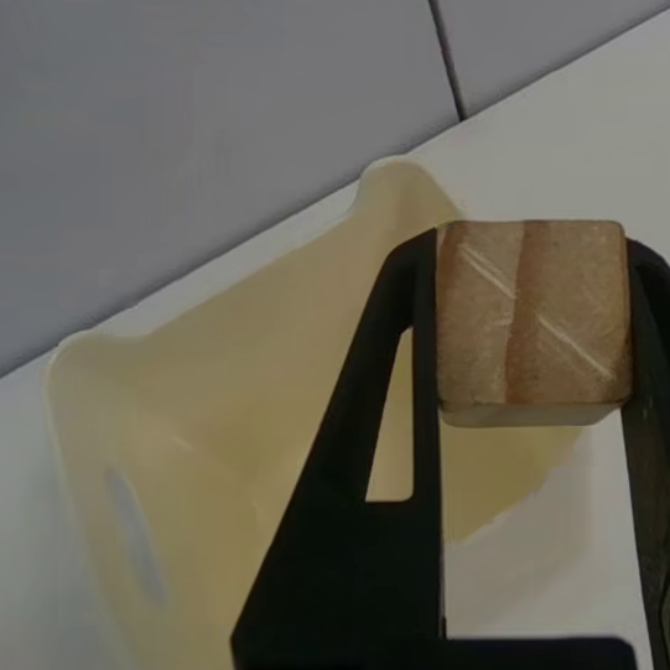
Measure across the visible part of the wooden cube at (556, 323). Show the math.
True span ≈ 2.7 cm
Edge pixels: (435, 323), (629, 323)
Span in pixels = 629 - 435 = 194 px
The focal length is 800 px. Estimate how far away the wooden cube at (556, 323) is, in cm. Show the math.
Distance = focal length × true span / span in pixels = 800 × 2.7 / 194 = 11.1 cm
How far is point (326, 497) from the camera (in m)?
0.082
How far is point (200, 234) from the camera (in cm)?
36.5
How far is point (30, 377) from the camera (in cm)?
36.4
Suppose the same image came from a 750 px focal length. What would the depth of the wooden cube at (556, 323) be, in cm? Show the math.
Distance = focal length × true span / span in pixels = 750 × 2.7 / 194 = 10.4 cm
